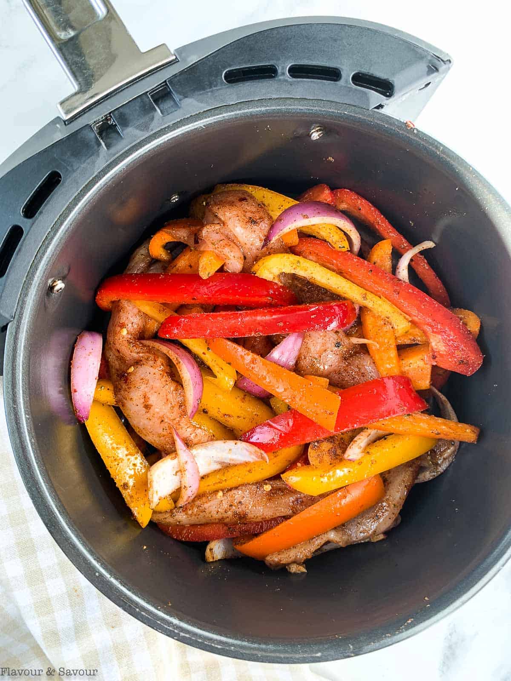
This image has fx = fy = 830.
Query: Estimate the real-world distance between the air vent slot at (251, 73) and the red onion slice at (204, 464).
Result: Approximately 18.5 cm.
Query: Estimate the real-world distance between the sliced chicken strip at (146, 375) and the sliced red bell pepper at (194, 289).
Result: Approximately 4.8 cm.
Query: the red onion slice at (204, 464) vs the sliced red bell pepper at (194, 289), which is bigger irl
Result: The sliced red bell pepper.
